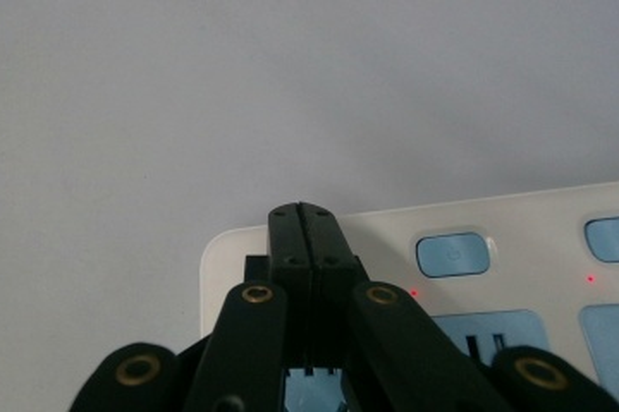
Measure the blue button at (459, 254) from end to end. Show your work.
Physical span: about 1.7 cm
Endpoints: (419, 258), (487, 252)
Span in the image = sqrt((487 - 419)^2 + (258 - 252)^2) = 68 px
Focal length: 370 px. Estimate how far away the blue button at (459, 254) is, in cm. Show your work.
Distance from the camera = focal length * physical span / span in the image = 370 * 1.7 / 68 = 9.2 cm
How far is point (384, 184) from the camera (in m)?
0.14
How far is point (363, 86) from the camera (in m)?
0.15
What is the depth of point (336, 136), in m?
0.15
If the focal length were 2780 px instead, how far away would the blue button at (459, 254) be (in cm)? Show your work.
Distance from the camera = focal length * physical span / span in the image = 2780 * 1.7 / 68 = 69.5 cm
